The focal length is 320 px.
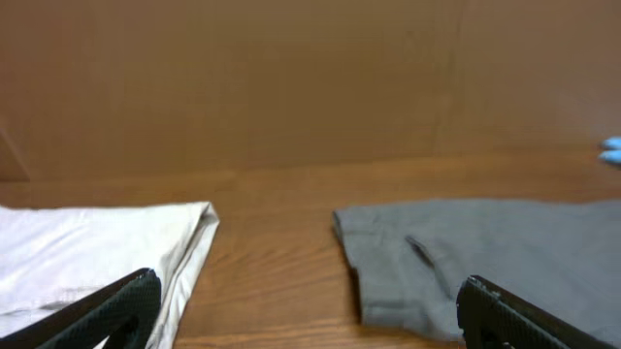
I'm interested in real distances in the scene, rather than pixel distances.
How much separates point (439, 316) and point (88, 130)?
24.81 inches

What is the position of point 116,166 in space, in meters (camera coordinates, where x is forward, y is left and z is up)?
(0.610, 0.380, 0.018)

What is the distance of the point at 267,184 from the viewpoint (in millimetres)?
593

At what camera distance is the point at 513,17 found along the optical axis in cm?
57.0

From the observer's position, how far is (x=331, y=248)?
439mm

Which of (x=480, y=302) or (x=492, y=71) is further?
(x=492, y=71)

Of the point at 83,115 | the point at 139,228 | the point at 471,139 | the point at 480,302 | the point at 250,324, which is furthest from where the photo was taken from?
the point at 471,139

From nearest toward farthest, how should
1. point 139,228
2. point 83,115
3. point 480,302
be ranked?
point 480,302 < point 139,228 < point 83,115

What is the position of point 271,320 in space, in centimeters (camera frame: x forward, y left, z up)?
(33.9, 4.4, -15.7)

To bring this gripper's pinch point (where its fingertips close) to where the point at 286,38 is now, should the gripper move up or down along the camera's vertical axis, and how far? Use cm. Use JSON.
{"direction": "up", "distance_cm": 26.6}

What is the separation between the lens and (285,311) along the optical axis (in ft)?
1.146

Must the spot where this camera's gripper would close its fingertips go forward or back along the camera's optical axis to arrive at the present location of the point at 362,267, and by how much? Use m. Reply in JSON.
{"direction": "forward", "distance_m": 0.249}

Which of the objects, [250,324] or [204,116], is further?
[204,116]

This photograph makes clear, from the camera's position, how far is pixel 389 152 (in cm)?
67.8

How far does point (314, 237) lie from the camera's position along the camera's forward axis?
46.2cm

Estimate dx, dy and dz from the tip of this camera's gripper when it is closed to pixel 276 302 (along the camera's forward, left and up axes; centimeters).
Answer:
(26.4, 4.0, -11.2)

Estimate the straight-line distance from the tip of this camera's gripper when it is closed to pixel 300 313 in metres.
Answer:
0.279

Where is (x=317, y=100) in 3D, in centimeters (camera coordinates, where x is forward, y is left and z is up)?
(59.7, -1.1, 14.2)

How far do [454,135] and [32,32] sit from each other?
77.5cm

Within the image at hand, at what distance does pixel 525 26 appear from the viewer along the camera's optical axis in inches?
22.90

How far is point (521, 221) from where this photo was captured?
0.465 metres

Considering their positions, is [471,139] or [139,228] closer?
[139,228]

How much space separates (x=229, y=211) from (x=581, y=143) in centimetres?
81.9

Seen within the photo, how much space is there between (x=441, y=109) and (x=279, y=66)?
33.7 centimetres

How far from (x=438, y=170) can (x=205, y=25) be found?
20.01 inches

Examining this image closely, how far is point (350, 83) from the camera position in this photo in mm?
589

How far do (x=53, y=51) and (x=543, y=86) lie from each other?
0.907m
